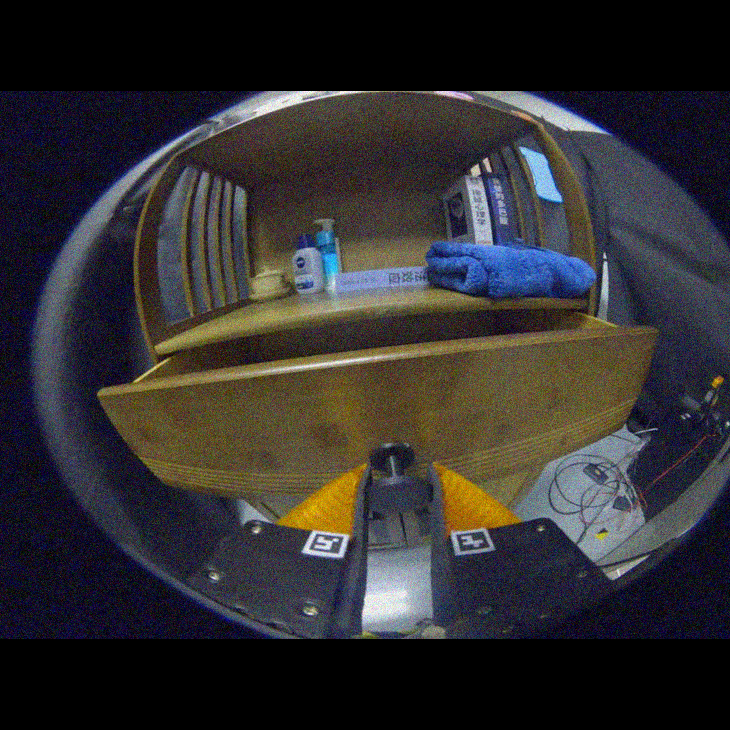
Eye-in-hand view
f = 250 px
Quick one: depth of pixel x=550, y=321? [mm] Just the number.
252

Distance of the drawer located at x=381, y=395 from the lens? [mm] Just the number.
125

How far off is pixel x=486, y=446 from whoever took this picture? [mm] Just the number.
143

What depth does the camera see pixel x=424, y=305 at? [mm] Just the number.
216

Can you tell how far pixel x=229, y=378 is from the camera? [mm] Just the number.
122

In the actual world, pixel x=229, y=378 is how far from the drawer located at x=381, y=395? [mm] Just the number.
84

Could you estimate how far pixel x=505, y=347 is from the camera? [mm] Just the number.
115

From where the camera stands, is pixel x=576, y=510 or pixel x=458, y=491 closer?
pixel x=458, y=491

